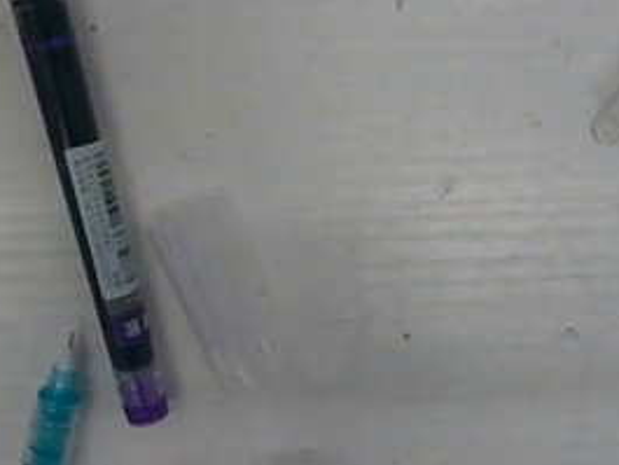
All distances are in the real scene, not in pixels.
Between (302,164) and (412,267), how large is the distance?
0.101ft

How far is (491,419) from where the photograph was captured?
0.200m

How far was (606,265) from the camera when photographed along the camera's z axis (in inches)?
7.59

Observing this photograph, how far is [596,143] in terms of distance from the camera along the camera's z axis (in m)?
0.186

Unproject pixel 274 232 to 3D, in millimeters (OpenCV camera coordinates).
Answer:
(-7, 0, 185)

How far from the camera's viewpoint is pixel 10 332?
0.609ft

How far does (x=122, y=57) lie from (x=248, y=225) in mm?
40

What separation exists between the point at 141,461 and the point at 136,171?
0.064 m

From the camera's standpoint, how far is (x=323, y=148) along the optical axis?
18.2 centimetres

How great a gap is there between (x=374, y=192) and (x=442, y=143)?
1.6cm

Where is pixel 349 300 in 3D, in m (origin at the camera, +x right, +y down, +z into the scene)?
(0.008, 0.014, 0.190)

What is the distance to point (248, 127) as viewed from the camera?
0.179 metres

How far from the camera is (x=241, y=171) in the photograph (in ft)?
0.595

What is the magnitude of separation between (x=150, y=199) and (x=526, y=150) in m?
0.074

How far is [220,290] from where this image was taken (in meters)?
0.187

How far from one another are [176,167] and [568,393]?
0.316ft

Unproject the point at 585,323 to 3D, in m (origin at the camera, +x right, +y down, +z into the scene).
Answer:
(0.057, 0.019, 0.196)

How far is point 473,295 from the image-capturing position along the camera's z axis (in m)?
0.192
